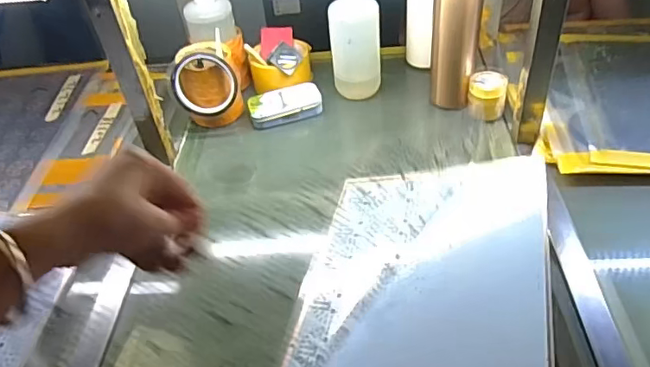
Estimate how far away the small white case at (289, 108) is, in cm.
81.0
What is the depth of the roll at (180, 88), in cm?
76.7
